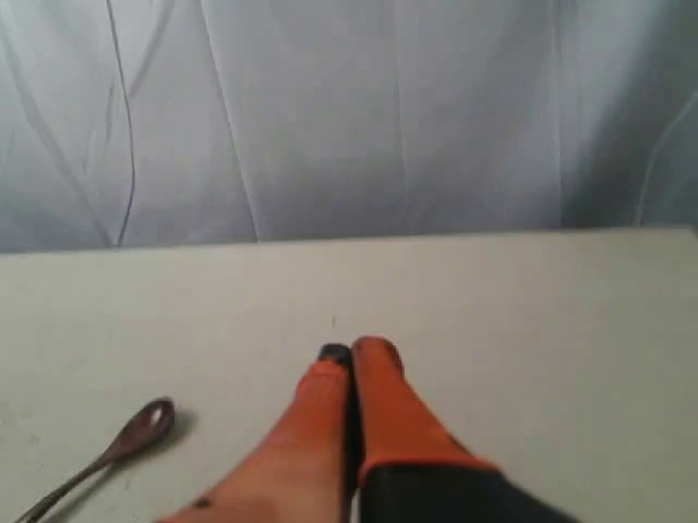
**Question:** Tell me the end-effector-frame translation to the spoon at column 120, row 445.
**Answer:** left: 18.5 cm, then down: 24.1 cm, then forward: 26.0 cm

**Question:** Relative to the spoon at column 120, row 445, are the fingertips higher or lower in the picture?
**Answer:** higher

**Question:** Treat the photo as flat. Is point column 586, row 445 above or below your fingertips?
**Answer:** below

